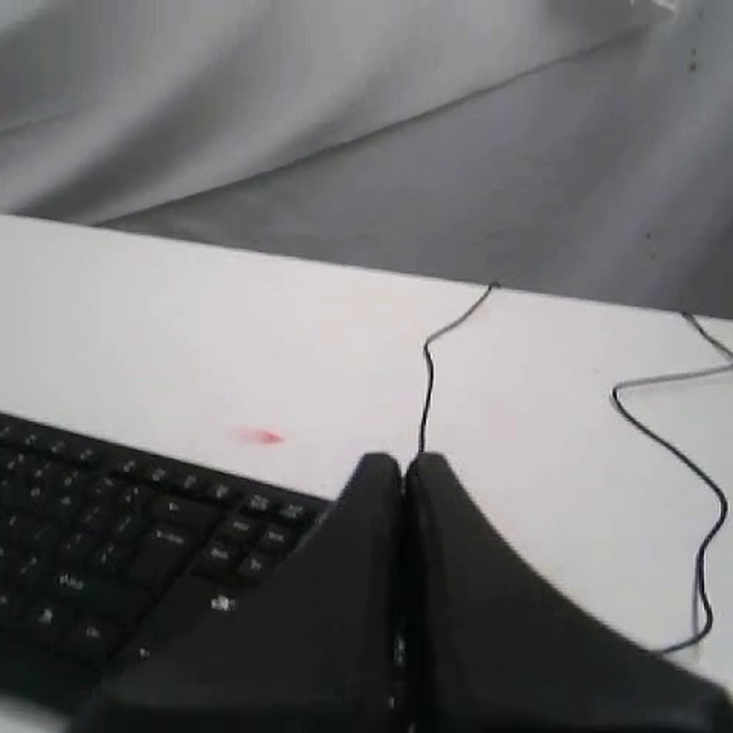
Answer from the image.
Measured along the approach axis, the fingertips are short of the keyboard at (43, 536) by 0.21m.
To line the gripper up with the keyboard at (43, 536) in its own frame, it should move 0.17m to the left and 0.14m down.
